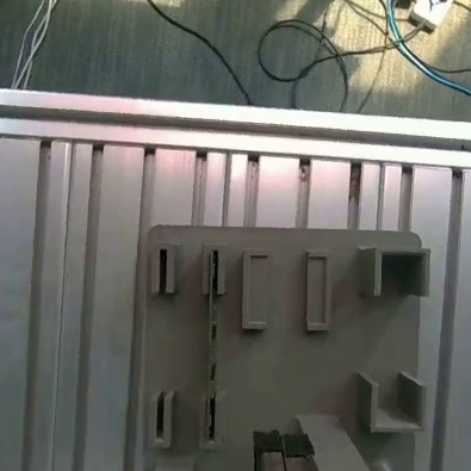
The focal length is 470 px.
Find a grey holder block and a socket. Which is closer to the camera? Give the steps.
Grey holder block: pixel (401, 414), depth ≈ 34.0 cm
Socket: pixel (431, 11), depth ≈ 117.9 cm
Comparison: 34.0 < 117.9
Closer to the camera: grey holder block
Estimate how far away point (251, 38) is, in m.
1.185
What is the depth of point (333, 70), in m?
1.190
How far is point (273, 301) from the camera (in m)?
0.355
